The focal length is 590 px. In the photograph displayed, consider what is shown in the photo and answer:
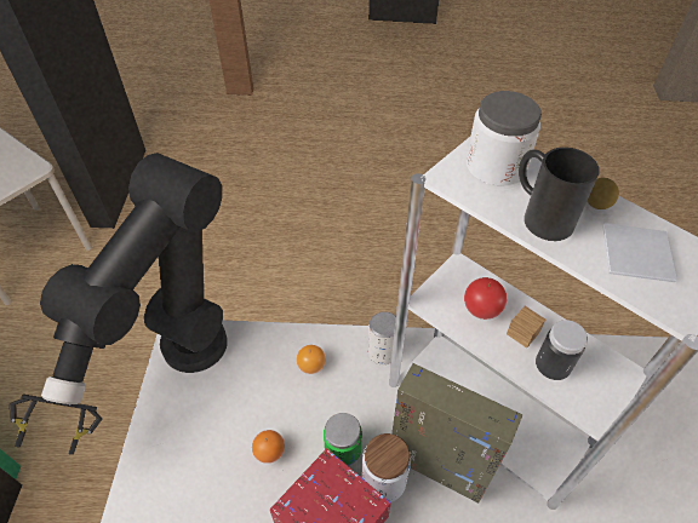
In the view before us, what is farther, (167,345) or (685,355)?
(167,345)

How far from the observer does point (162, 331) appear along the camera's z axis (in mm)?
1226

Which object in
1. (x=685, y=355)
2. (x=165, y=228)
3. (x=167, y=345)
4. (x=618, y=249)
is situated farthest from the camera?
(x=167, y=345)

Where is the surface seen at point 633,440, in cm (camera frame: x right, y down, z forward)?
(59.8, 37.6, 119.2)

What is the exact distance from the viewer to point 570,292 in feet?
8.32

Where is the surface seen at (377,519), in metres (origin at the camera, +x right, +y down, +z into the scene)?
(0.050, 0.453, 1.020)

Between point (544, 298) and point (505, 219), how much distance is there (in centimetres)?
187.4

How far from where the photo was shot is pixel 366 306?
249.1 centimetres

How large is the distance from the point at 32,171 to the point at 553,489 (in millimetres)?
2151

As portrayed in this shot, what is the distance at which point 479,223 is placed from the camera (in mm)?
2799

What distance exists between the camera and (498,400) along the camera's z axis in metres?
1.25

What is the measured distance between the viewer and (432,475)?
1.13 m

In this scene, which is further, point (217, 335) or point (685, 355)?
point (217, 335)

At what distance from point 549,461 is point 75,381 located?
89.9cm

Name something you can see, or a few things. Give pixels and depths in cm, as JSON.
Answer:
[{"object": "jar", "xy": [343, 437], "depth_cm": 109.9}]

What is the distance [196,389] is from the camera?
4.196ft

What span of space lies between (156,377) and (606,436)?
3.000ft

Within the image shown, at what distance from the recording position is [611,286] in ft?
2.29
